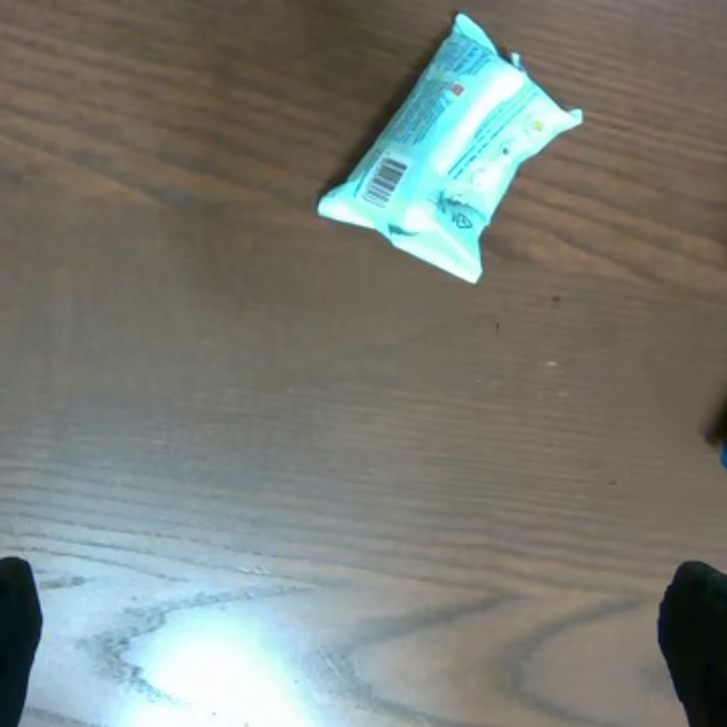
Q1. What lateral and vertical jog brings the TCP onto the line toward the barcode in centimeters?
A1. 2 centimeters right, 2 centimeters up

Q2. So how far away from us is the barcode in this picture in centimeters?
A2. roughly 31 centimeters

